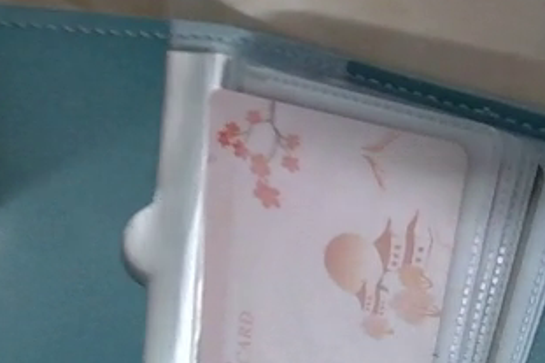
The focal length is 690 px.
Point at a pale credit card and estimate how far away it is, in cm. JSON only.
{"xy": [332, 211], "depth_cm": 13.8}
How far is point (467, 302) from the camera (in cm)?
13.4
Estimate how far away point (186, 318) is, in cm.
16.3
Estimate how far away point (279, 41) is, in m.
0.15
